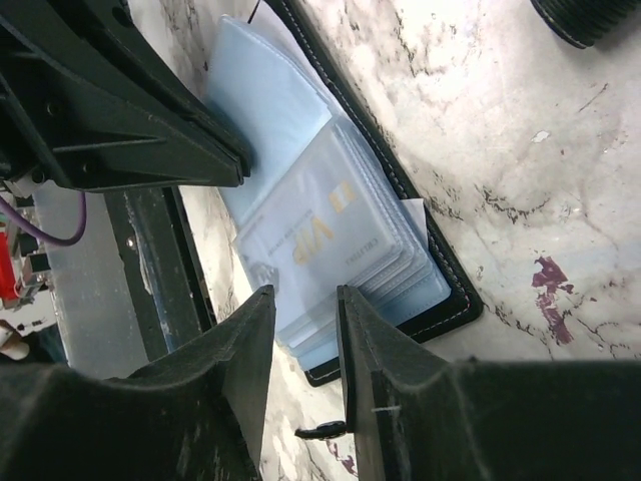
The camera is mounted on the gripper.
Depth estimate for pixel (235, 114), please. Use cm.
Approx. 19.2 cm
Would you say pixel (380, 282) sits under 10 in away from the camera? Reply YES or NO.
YES
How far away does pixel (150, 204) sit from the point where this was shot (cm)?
Approx. 31.6 cm
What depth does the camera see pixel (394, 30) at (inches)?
Approx. 5.3 in
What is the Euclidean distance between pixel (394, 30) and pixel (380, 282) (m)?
Approx. 0.088 m
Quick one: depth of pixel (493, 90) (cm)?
Approx. 11.4 cm
